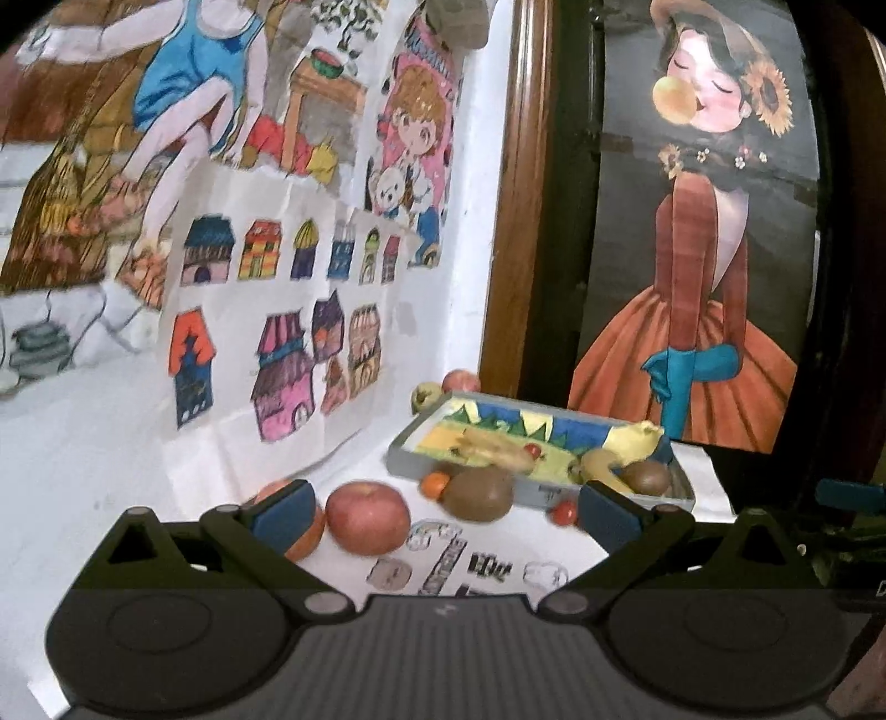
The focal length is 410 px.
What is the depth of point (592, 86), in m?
0.721
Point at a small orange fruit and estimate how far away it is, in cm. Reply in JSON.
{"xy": [435, 485], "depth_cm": 40.9}
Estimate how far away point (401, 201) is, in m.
0.480
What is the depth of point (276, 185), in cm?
26.6
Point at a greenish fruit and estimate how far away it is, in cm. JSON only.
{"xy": [427, 396], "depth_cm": 63.1}
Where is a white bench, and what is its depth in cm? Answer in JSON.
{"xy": [111, 443], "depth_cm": 18.6}
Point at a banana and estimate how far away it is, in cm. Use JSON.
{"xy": [603, 469], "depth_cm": 44.7}
